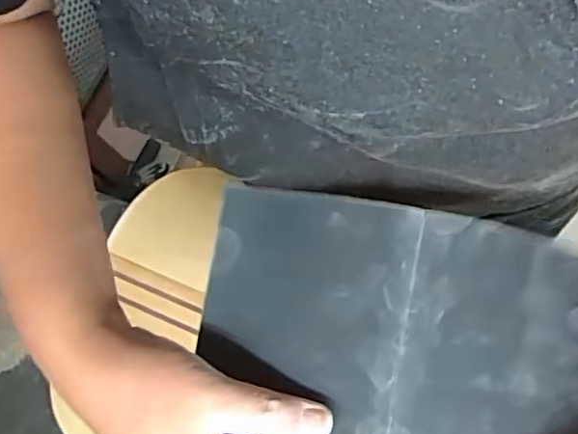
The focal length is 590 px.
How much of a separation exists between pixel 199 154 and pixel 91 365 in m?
0.125

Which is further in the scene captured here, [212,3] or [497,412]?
[497,412]

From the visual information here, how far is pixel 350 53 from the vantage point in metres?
0.237

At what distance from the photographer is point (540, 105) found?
25.1 cm

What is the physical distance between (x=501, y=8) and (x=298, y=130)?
118mm

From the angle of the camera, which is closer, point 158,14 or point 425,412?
point 158,14

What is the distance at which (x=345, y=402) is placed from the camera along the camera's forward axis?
1.005 ft

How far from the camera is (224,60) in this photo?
0.832 ft

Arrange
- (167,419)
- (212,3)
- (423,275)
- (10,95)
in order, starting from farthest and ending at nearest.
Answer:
(10,95) > (423,275) > (167,419) > (212,3)

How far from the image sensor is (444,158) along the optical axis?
0.311 m

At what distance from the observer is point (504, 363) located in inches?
12.33

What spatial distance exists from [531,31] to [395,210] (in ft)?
0.395

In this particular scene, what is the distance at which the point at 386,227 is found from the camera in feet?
1.064

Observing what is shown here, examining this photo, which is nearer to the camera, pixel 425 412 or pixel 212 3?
pixel 212 3

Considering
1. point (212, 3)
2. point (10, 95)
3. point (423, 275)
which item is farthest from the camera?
point (10, 95)

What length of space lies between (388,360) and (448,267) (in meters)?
0.058

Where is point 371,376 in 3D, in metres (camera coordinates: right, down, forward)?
(0.043, 0.084, 0.307)

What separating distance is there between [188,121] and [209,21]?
3.37 inches

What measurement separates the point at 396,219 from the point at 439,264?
3.4 cm

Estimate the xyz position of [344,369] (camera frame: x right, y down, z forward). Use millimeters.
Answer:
(29, 82, 311)

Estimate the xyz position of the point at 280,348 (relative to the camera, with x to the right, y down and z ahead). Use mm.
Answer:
(-5, 74, 326)

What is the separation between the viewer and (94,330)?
0.309 metres

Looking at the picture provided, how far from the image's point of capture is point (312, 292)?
0.327 metres
